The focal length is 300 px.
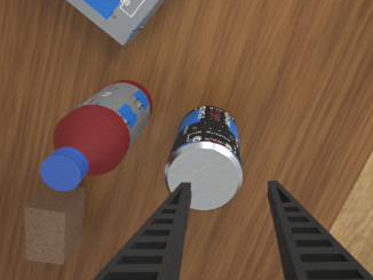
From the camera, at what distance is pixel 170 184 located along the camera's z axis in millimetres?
294

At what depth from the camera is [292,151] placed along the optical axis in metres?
0.38

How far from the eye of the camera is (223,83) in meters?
0.36

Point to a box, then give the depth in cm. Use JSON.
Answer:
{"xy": [54, 224], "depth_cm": 40.3}

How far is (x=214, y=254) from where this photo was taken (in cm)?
46.8

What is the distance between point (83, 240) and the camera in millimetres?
482

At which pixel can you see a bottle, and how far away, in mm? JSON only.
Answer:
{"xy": [96, 134], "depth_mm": 261}

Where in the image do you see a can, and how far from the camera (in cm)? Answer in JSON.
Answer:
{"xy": [206, 158], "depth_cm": 27.8}
